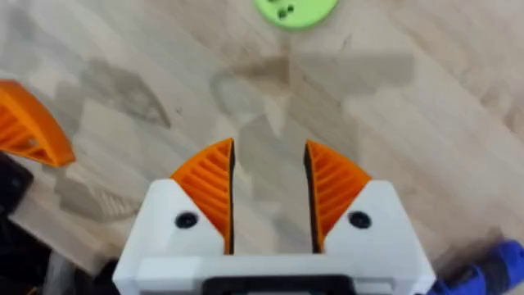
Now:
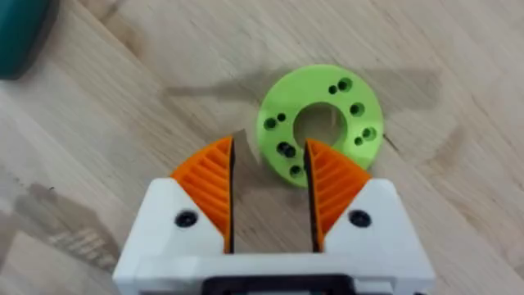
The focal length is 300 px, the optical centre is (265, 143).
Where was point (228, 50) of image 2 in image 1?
out of view
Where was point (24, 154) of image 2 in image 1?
[82, 39]
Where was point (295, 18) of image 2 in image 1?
out of view
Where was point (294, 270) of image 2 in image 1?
on the gripper
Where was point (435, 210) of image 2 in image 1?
[390, 46]
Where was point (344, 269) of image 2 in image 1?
on the gripper
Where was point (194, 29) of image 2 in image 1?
out of view
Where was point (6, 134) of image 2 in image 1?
[68, 26]
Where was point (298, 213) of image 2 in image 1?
[287, 60]
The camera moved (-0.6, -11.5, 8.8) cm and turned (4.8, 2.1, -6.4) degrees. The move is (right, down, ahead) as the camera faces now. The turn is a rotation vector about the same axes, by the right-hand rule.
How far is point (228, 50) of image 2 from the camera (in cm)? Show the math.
Match in image 1: out of view, so can't triangulate
Depth by eye ≈ 22.4 cm
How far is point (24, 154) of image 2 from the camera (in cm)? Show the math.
Match in image 1: (82, 39)
Lens distortion: small
Without the rotation = (82, 39) rotated by (-4.8, -2.1, 6.4) degrees = (83, 44)
Shift in y = 44 - 154 = -110 px
Pixels from centre = 44 - 143 = -99 px
Depth = (focal length · move down - pixels from centre · move ahead) / shift = (300 · (-11.5) - (-99) · 8.8) / (-110) = (-3450 - (-871.2)) / (-110) = -2578.8 / (-110) = 23.4 cm
